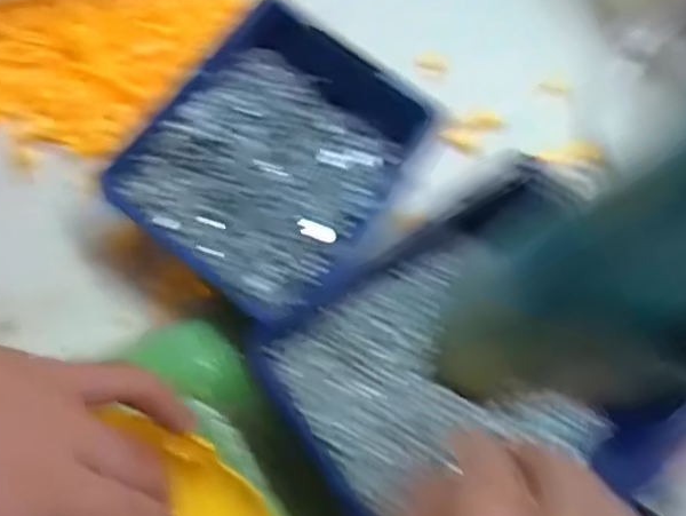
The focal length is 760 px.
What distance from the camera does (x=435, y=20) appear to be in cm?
63.9

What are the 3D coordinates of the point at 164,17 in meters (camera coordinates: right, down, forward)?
(-0.103, -0.138, 0.415)

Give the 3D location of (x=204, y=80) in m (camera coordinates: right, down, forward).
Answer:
(-0.072, -0.092, 0.379)

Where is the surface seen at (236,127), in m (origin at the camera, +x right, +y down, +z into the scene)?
(-0.055, -0.067, 0.379)

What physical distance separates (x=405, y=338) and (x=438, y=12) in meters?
0.376

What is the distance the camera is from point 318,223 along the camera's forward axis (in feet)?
1.213

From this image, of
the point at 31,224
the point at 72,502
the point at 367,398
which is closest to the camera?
the point at 72,502

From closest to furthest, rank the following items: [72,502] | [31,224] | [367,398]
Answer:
[72,502] → [367,398] → [31,224]

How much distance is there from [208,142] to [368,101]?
8.9 centimetres

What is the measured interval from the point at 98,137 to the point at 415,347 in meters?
0.198

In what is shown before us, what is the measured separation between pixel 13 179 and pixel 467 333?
24.2 centimetres

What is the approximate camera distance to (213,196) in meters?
0.368

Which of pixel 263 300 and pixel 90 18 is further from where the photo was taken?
pixel 90 18

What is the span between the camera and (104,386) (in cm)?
29.3

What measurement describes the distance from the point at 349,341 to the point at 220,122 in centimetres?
12.6

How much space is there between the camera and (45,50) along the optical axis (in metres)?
0.401

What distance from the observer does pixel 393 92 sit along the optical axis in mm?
388

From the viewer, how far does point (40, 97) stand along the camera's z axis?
390mm

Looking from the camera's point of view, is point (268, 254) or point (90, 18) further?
point (90, 18)

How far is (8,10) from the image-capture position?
39.7 centimetres

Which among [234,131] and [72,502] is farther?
[234,131]

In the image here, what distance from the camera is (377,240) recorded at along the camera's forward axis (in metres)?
0.362

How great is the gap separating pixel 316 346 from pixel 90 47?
212 mm
